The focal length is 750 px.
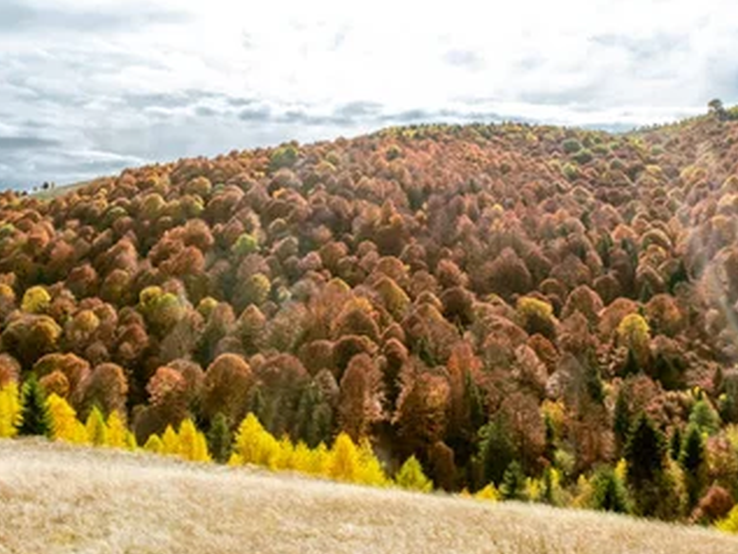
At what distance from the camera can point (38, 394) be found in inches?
2069

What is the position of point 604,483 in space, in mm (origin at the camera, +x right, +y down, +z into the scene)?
(17640, 15862, 60226)

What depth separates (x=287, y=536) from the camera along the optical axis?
1381 cm

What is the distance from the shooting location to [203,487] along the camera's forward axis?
19.8 metres

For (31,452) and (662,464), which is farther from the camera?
(662,464)

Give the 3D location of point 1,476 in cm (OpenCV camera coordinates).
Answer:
(-948, 514, 1822)

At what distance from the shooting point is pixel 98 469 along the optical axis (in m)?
24.7

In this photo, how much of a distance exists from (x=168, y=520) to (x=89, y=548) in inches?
111

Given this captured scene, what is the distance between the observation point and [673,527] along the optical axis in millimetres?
21675

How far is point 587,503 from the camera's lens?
225 feet

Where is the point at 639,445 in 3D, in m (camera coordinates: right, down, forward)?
(27.64, 17.73, 82.64)

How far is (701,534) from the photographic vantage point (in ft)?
66.5

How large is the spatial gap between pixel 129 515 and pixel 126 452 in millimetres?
23186

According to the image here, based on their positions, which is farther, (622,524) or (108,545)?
(622,524)

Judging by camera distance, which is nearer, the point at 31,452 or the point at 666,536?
the point at 666,536

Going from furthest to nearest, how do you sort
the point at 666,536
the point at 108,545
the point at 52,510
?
the point at 666,536, the point at 52,510, the point at 108,545

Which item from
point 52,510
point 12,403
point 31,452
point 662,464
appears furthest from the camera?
point 662,464

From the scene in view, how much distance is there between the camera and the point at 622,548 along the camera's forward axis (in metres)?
15.9

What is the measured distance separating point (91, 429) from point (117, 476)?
51.9 meters

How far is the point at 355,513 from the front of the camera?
1755 cm

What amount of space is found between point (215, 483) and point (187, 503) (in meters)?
5.44

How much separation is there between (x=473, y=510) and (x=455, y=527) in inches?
152

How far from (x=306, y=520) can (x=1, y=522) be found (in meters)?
6.16
